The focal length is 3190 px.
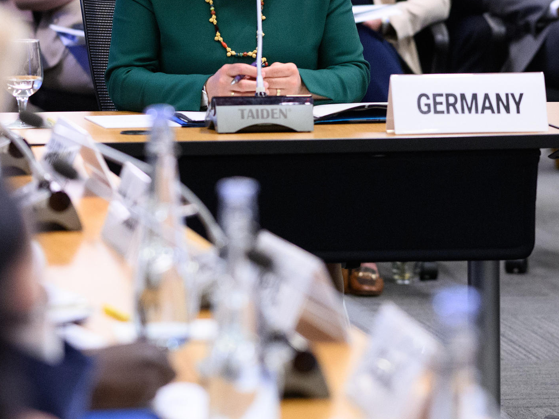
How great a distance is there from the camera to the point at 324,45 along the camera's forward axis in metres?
7.11

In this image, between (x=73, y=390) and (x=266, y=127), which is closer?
(x=73, y=390)

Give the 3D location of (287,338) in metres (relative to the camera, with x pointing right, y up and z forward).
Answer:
(0.01, -0.12, 3.09)

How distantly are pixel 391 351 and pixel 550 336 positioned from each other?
5.96m

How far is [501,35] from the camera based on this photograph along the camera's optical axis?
10638mm

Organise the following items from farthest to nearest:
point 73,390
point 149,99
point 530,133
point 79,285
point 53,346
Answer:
1. point 149,99
2. point 530,133
3. point 79,285
4. point 53,346
5. point 73,390

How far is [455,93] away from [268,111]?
13.9 inches

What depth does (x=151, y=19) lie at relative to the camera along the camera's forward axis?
6909mm

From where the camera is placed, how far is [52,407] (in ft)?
8.29

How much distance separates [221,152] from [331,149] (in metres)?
0.21

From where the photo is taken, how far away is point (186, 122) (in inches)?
236

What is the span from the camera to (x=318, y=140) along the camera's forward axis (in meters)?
5.53

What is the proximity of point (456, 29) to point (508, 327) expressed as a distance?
247 centimetres

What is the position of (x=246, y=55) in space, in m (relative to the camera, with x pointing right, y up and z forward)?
(-0.07, 0.33, 6.88)

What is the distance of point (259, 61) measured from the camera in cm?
605

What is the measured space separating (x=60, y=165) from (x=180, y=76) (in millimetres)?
1869

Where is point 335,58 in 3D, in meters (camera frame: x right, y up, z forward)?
(0.12, 0.34, 7.09)

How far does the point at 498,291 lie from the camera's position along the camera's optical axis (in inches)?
235

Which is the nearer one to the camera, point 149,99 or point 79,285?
point 79,285

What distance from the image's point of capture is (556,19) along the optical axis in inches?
410

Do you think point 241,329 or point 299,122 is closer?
point 241,329

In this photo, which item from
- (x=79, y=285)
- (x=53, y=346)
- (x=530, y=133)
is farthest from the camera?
(x=530, y=133)

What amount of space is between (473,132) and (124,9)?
135 cm
